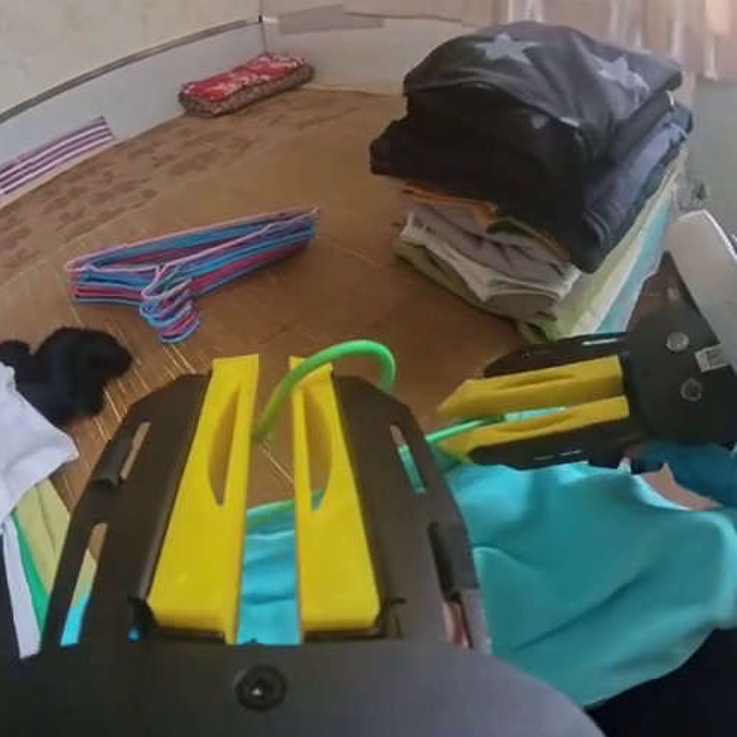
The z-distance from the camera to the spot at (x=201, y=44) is 1.75 metres.
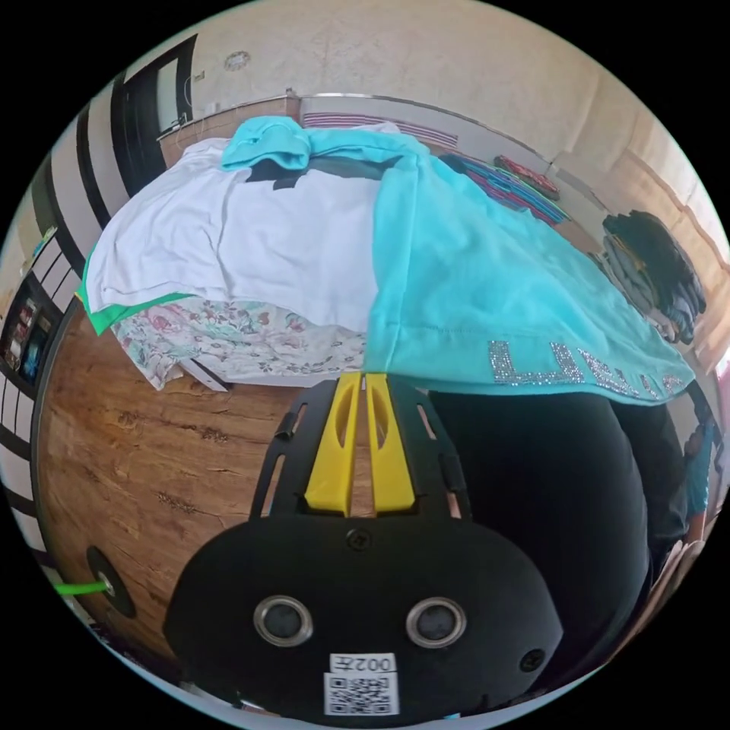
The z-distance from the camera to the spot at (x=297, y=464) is 0.07 metres.
